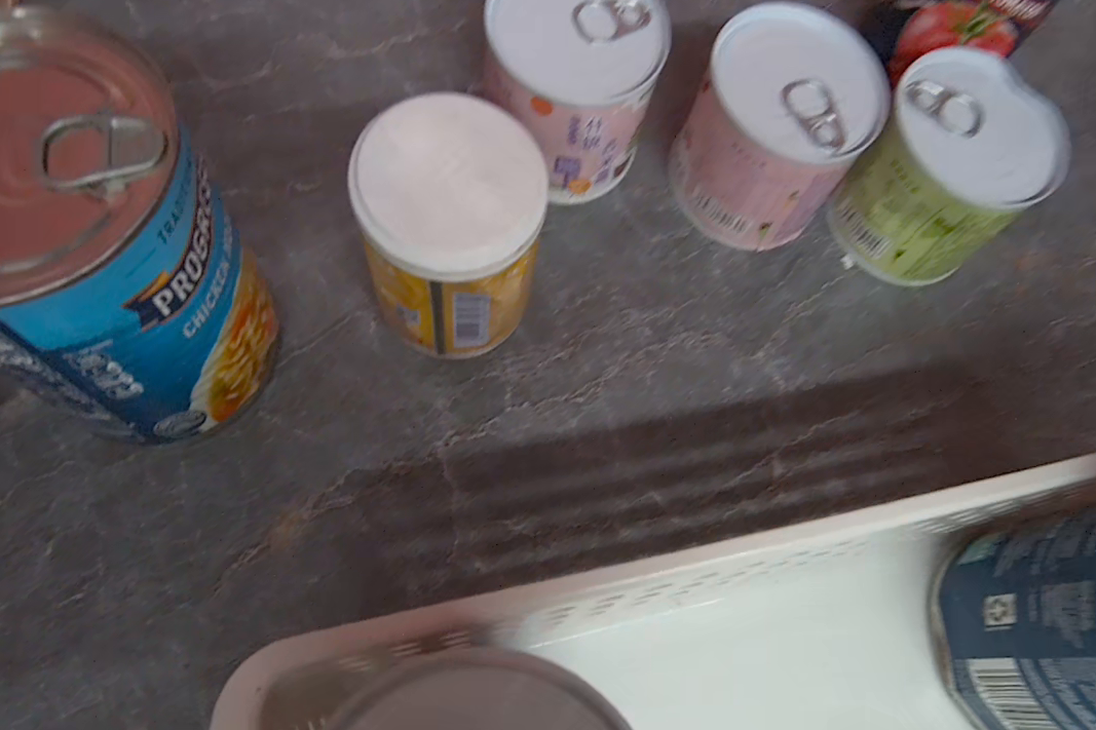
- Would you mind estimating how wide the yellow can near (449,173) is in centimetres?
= 6.2
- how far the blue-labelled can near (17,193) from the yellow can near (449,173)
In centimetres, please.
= 11.7
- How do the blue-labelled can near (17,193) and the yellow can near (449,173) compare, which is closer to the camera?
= blue-labelled can
